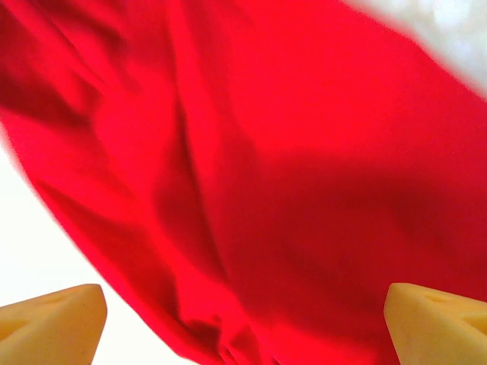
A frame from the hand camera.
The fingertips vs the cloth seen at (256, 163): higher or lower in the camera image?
lower
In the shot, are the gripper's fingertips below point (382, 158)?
yes
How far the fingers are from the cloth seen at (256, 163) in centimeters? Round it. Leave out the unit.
12
